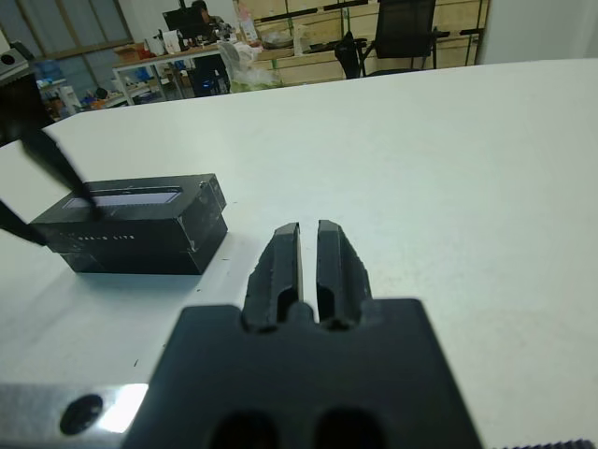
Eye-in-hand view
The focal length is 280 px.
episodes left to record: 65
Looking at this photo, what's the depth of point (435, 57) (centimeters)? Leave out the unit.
203
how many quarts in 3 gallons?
12 quarts
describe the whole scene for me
The view looks past a dark two-fingered gripper over a big white tabletop, with a black box on the left and blurry dark prongs reaching in beside it. Behind the table is a cluttered room with an office chair, a desk and a person sitting near a monitor.
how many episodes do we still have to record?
65 episodes
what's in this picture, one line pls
A black gripper over a white table with a black box on the left and a messy workspace behind.
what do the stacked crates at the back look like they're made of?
They look like wood.
